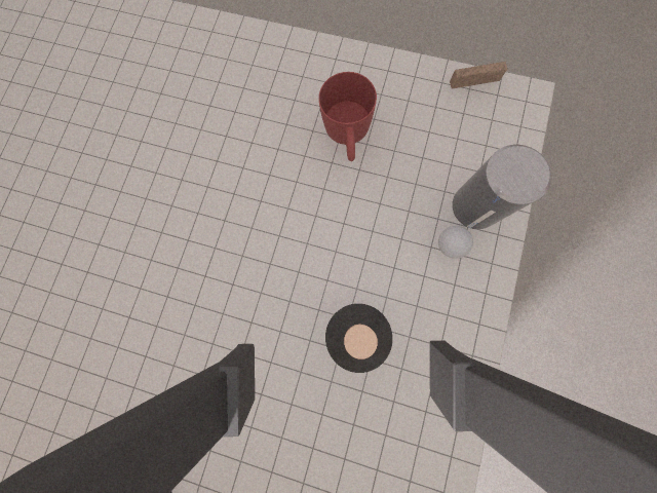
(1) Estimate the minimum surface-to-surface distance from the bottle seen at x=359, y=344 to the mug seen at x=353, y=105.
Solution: 19 centimeters
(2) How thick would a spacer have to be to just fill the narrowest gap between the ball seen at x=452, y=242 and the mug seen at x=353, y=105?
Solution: 15 centimeters
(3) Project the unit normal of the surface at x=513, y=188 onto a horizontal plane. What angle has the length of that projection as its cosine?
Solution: 90°
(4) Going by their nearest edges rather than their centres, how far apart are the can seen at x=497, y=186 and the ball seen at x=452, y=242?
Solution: 1 centimeter
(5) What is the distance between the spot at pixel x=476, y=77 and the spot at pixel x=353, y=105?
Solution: 18 centimeters
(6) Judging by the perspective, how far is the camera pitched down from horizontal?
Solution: 79°
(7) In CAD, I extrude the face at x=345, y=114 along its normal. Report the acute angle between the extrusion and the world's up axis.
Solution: 0°
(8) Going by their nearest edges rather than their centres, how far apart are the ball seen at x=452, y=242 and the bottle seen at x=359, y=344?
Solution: 12 centimeters
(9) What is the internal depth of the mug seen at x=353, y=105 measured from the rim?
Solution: 6 centimeters
